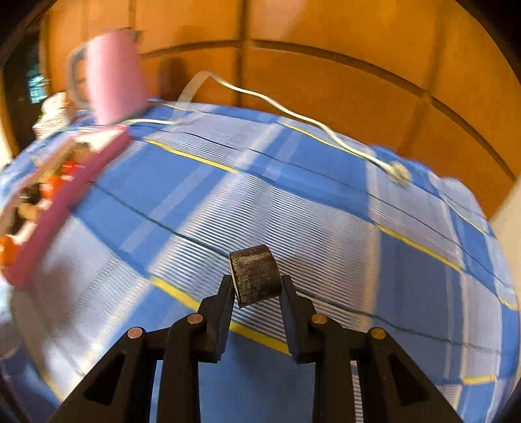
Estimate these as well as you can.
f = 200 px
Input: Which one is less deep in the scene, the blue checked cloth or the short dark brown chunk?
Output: the short dark brown chunk
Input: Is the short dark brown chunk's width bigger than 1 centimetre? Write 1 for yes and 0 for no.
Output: 1
